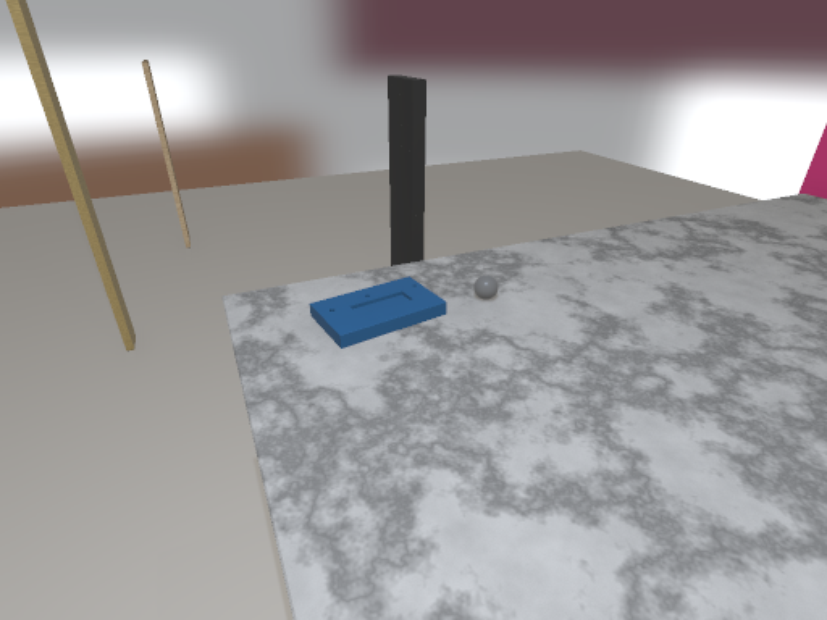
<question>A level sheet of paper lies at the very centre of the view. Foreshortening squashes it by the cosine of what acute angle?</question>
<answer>61°.</answer>
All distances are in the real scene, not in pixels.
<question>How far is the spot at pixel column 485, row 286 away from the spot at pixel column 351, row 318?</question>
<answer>22cm.</answer>
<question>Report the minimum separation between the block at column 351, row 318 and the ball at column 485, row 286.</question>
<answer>7cm.</answer>
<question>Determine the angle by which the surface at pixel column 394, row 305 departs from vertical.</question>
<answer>84°.</answer>
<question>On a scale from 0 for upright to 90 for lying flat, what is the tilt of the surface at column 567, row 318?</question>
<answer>90°.</answer>
